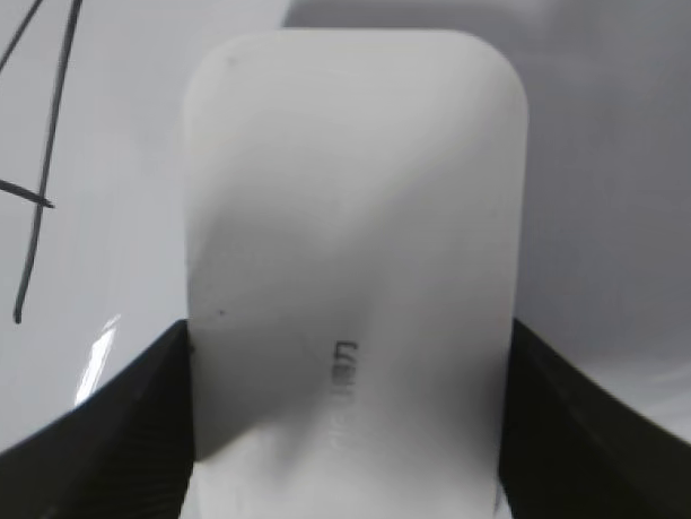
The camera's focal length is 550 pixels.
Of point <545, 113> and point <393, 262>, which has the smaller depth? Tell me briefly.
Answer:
Point <393, 262> is nearer the lens.
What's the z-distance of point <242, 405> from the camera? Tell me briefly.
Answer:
The depth is 0.108 meters.
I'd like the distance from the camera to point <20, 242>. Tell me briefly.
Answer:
It's 0.184 meters away.
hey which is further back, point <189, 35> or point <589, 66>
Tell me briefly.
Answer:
Point <189, 35> is farther.
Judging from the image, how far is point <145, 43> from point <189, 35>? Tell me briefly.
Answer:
It's about 0.014 meters.
